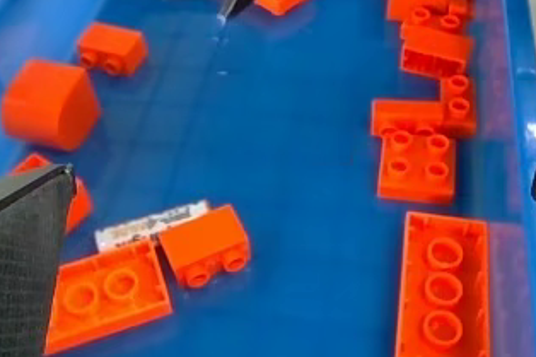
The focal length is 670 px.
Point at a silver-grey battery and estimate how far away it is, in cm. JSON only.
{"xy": [151, 226], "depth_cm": 25.6}
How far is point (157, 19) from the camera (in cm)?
35.7
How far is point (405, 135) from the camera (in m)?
0.272
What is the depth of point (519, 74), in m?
0.235
